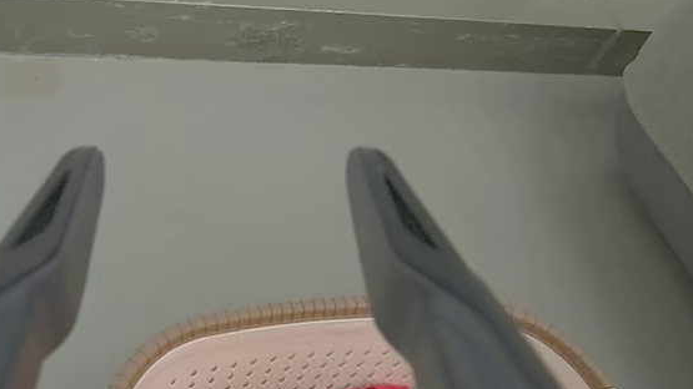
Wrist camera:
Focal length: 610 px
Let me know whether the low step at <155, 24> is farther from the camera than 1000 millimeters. no
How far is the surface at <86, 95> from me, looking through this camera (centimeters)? 57.1 centimeters
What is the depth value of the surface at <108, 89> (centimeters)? 58.5 centimeters
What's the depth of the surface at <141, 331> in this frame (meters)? 0.453 meters
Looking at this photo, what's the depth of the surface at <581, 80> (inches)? 32.2 inches
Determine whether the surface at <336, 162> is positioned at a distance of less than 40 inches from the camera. yes
